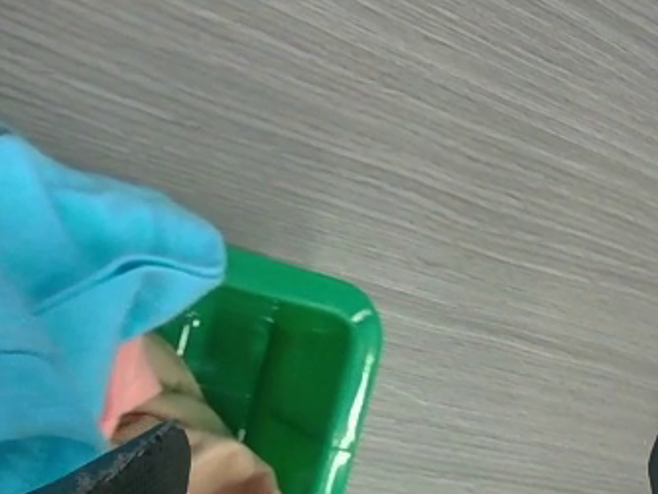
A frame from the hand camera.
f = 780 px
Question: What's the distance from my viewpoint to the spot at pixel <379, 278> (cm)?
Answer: About 31.4 centimeters from the camera.

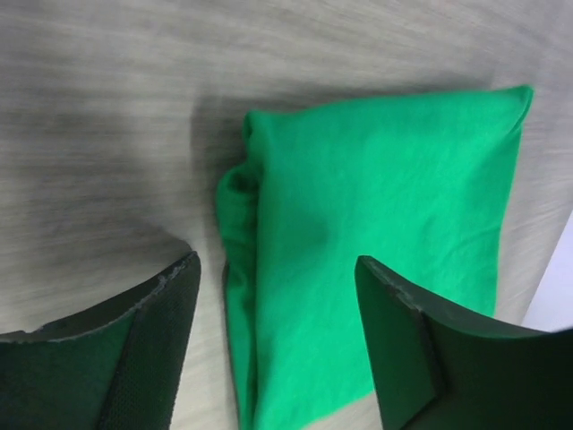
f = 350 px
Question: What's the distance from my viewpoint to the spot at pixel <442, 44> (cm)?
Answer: About 20.2 centimeters from the camera.

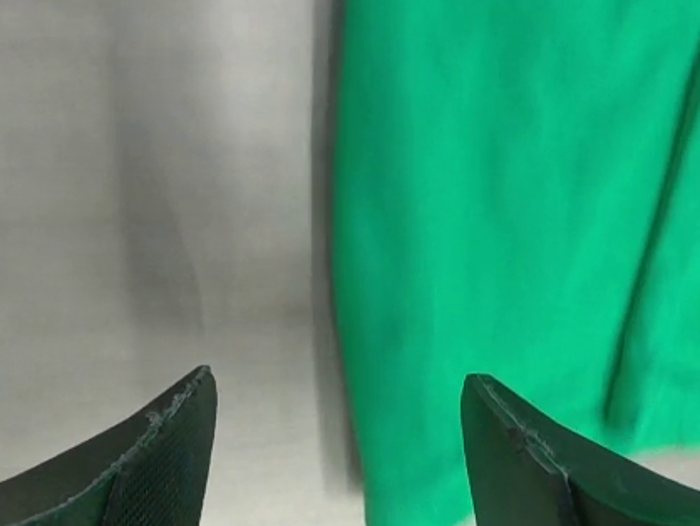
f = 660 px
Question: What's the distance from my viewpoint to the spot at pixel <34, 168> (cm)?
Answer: About 13.5 centimeters from the camera.

